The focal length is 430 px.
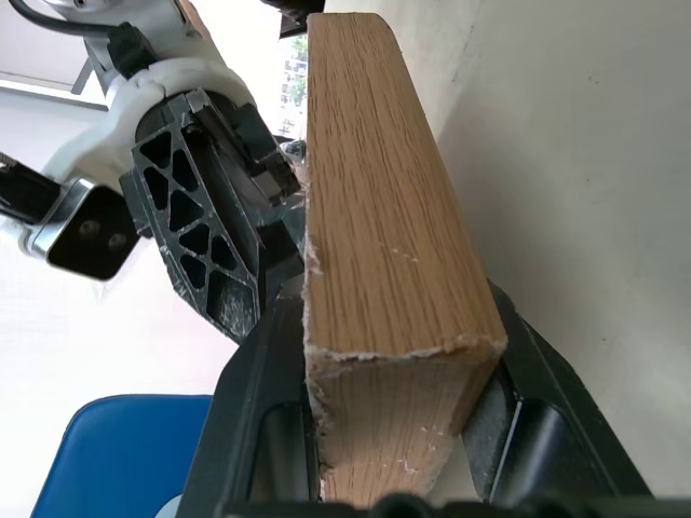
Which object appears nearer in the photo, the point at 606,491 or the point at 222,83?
the point at 606,491

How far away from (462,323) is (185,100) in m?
0.127

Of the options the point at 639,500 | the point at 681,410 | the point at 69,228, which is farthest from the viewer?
the point at 69,228

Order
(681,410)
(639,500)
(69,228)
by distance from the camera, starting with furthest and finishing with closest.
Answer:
(69,228) > (681,410) > (639,500)

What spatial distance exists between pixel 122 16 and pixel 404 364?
19.1 centimetres

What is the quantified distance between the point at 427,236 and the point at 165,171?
0.092 meters

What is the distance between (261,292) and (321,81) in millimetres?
56

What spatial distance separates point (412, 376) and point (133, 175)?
0.116 meters

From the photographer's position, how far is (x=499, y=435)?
64 mm

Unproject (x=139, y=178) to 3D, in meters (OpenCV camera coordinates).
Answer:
(-0.064, -0.026, 0.132)

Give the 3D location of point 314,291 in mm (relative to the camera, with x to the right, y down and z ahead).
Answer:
(-5, 5, 64)

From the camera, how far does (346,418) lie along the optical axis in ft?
0.223

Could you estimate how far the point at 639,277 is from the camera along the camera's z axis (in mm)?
100

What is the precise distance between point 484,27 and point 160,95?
0.140 m

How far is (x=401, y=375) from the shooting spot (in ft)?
0.204

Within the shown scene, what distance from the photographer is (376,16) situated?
15.4cm

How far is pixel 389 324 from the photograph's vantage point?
0.202ft

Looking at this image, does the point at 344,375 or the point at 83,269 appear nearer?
the point at 344,375

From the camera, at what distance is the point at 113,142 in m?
0.155

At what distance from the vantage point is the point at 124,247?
0.524 feet

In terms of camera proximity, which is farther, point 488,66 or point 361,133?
point 488,66

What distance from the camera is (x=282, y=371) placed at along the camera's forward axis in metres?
0.065

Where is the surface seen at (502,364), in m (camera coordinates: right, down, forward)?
(0.023, 0.015, 0.063)
